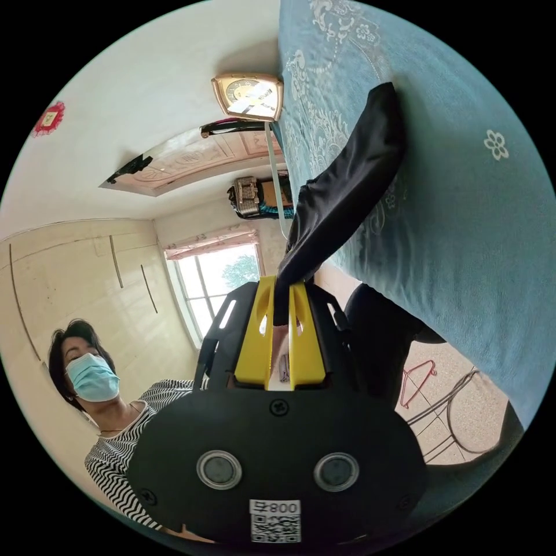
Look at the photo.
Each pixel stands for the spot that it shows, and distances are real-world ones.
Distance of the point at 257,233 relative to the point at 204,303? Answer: Measured in 3D, the distance from the point at 204,303 to the point at 257,233 is 8.7 feet.
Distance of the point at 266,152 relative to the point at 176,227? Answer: Measured in 3D, the distance from the point at 176,227 to the point at 266,152 is 9.8 feet.
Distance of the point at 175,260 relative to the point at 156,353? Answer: Measured in 3D, the distance from the point at 156,353 to the point at 175,260 is 7.8 feet.
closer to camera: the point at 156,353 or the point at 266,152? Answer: The point at 156,353 and the point at 266,152 differ in depth, and the closer of them is the point at 266,152.
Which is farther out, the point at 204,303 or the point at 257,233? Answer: When the point at 204,303 and the point at 257,233 are compared by camera distance, the farther is the point at 204,303.
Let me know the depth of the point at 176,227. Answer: Measured from the camera, the point at 176,227 is 11.5 feet away.
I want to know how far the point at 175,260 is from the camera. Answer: The point at 175,260 has a depth from the camera of 12.1 feet.
